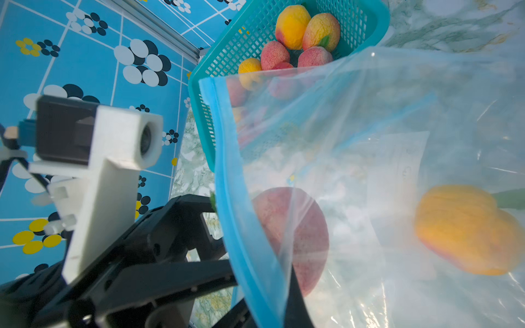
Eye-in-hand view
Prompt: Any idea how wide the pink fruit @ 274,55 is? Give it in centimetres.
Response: 5.6

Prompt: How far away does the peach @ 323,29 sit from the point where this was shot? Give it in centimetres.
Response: 31.9

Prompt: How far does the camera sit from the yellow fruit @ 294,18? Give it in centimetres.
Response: 35.3

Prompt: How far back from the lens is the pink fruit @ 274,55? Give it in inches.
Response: 14.7

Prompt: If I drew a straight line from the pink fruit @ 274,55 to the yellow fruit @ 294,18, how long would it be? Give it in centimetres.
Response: 7.0

